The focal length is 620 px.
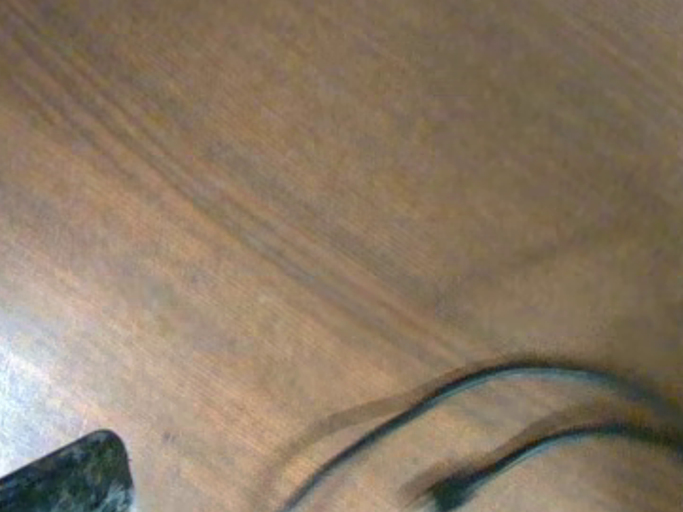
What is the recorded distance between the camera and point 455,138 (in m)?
0.307

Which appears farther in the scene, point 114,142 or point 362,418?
point 114,142

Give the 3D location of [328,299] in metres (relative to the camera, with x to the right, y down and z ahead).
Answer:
(-0.005, 0.021, 0.307)

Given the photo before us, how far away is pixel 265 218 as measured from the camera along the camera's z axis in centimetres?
31.3

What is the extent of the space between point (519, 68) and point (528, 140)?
0.038m

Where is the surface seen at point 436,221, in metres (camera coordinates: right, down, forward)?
(0.048, -0.017, 0.305)

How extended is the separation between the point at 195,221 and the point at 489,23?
0.180 metres

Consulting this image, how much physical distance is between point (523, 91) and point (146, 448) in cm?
25.6

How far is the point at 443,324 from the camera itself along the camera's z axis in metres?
0.300

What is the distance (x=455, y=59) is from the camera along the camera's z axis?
1.017 ft

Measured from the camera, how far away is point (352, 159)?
0.312 meters

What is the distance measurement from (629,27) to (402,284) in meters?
0.179

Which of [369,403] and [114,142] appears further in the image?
[114,142]

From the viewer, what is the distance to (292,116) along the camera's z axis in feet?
1.038

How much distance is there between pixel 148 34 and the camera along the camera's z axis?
32.7 centimetres

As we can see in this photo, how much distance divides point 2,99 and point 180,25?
9.4 cm

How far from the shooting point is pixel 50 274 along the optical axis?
12.66 inches

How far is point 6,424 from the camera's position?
31.8cm

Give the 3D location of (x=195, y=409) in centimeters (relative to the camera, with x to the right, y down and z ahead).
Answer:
(-6.9, 7.4, 30.9)

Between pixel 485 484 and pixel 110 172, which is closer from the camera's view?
pixel 485 484

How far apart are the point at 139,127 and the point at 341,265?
122 millimetres
